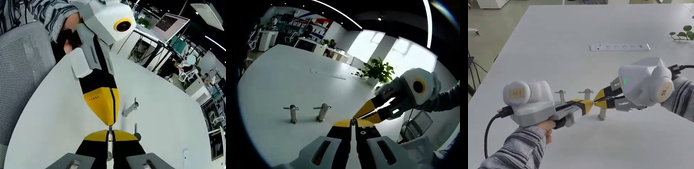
1. Compute the depth of the surface at (165, 110) in camera coordinates. Use centimeters. Number only.
37.4
2. Which is more close to camera, the surface at (149, 108) or the surface at (72, 138)?
surface at (72, 138)
3. Pick the nearer of the surface at (44, 83) and the surface at (46, 105).
surface at (46, 105)
